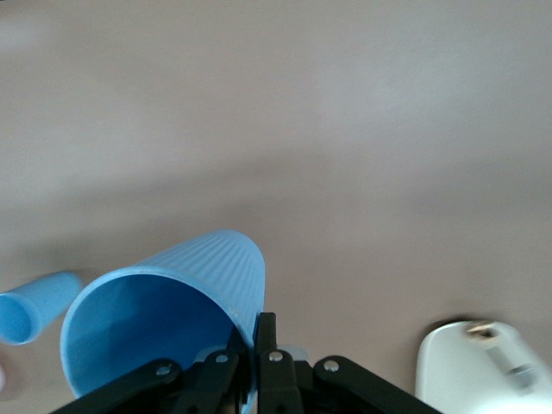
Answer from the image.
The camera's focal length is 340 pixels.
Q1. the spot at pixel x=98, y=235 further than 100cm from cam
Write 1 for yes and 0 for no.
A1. 0

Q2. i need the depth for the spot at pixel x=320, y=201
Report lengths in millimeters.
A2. ~491mm

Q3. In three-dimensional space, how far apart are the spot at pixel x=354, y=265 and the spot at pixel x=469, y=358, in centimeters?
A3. ~19.0cm

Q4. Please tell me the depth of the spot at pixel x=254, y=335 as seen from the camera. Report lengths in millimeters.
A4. ~135mm

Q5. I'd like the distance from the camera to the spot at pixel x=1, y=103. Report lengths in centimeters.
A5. ~51.6cm

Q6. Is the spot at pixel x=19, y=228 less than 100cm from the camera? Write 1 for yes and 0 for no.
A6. 1

